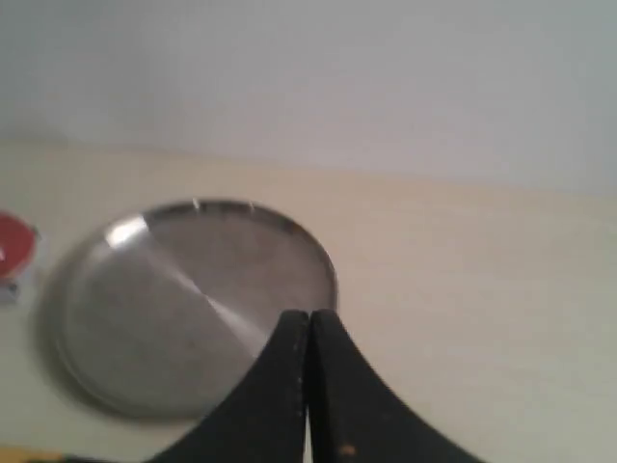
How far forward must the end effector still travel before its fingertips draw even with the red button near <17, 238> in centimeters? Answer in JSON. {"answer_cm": 30.7}
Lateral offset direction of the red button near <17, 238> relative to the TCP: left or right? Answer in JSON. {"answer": "left"}
